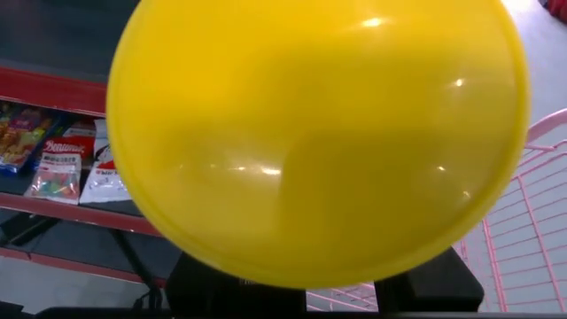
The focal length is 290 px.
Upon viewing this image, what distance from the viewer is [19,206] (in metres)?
0.72

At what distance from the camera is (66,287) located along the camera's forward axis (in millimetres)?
1041

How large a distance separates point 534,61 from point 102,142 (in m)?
2.75

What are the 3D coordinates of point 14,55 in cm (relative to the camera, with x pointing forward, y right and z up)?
(35.4, -32.3, 12.8)

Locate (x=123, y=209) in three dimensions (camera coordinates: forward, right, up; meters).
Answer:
(0.697, -0.378, -0.116)

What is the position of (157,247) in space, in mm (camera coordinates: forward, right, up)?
(1033, -441, -307)

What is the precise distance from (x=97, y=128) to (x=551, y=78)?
2717 millimetres

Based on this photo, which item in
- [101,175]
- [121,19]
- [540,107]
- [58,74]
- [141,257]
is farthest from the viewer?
[540,107]

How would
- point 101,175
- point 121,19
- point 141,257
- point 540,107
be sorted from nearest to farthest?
point 121,19
point 101,175
point 141,257
point 540,107

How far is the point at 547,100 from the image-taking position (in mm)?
1912

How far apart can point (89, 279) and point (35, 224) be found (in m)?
0.27

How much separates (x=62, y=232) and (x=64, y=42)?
0.96 metres

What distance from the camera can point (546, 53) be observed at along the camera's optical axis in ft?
7.17

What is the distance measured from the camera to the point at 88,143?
74.1 cm

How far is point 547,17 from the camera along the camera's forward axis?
2.42m

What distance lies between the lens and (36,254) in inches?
40.55

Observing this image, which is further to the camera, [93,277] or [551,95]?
[551,95]

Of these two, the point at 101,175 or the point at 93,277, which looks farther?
the point at 93,277

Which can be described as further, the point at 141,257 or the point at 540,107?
the point at 540,107

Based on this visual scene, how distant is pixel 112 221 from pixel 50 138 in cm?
28.6

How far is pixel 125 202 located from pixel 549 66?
9.202 feet

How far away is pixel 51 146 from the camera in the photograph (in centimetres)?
73.9

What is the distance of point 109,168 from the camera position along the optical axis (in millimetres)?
714
